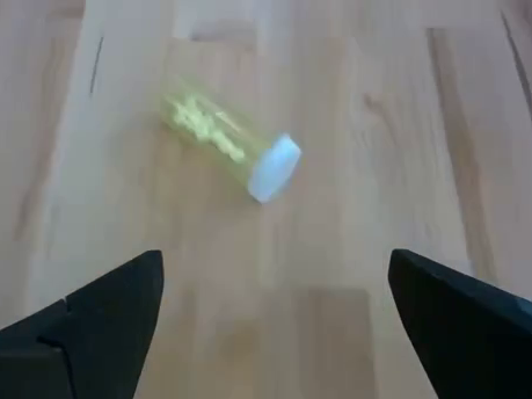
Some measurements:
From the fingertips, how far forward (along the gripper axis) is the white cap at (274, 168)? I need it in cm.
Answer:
5.1 cm
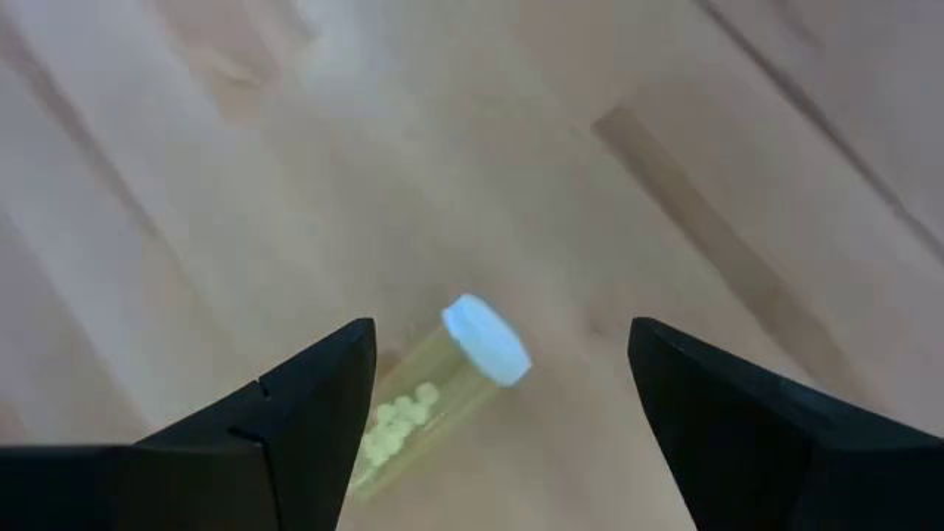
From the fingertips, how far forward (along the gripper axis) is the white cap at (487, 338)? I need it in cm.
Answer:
2.3 cm
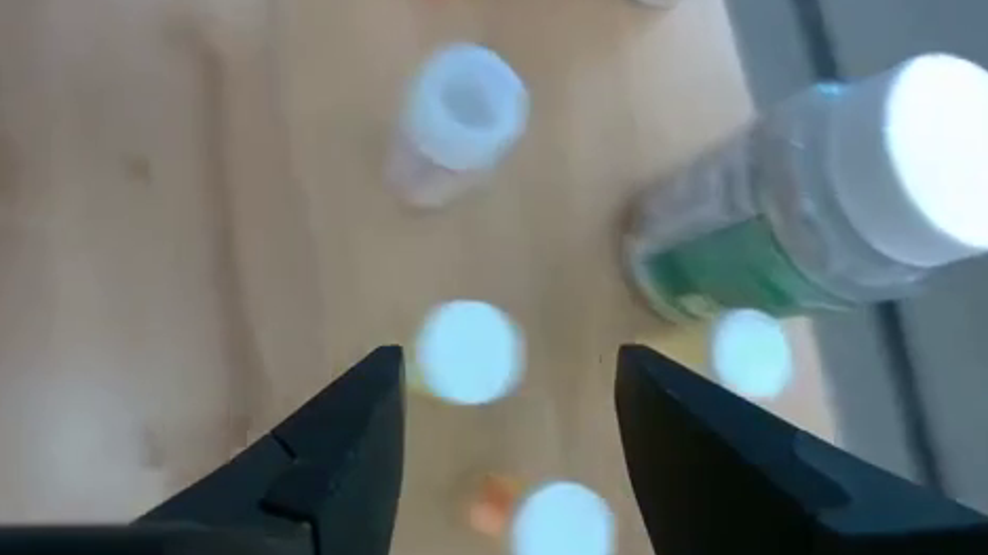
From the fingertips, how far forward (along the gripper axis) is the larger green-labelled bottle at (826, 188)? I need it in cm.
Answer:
6.6 cm
